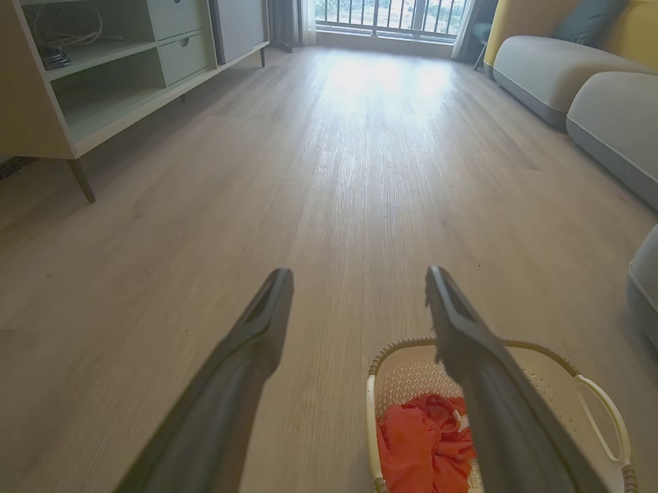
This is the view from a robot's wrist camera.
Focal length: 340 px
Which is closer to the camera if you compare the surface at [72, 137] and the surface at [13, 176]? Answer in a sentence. The surface at [72, 137] is nearer the lens.
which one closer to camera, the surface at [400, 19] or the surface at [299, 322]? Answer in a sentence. The surface at [299, 322] is closer to the camera.
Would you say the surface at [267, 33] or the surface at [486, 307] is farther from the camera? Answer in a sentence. The surface at [267, 33] is farther.
